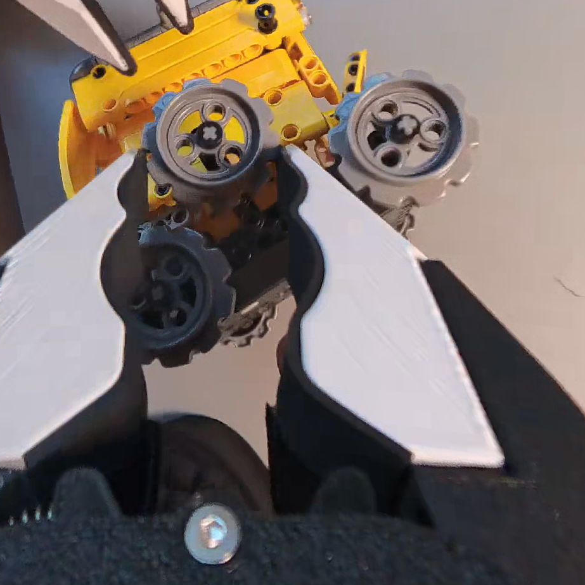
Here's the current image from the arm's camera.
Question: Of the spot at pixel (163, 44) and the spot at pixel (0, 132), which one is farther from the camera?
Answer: spot at pixel (0, 132)

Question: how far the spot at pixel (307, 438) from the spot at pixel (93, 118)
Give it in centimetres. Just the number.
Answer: 14.3

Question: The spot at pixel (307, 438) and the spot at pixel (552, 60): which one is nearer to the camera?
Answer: spot at pixel (307, 438)

